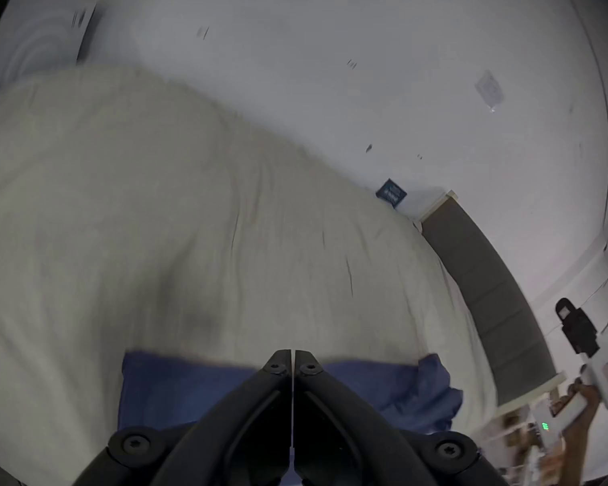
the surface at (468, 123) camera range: 97.2 cm
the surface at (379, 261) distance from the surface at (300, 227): 27.8 cm
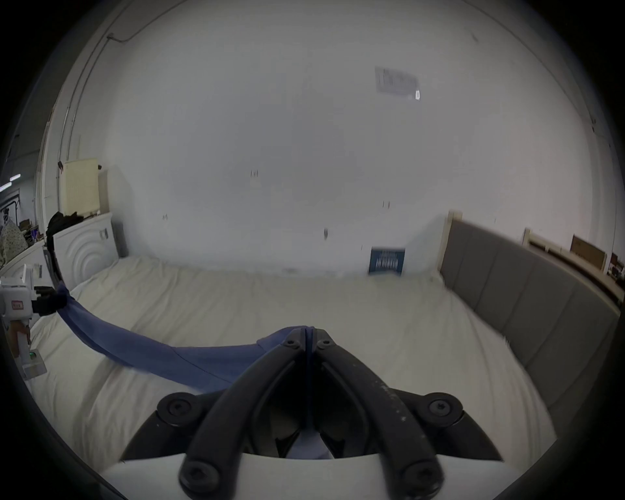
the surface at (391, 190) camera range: 76.6 cm
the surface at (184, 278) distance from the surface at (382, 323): 84.0 cm
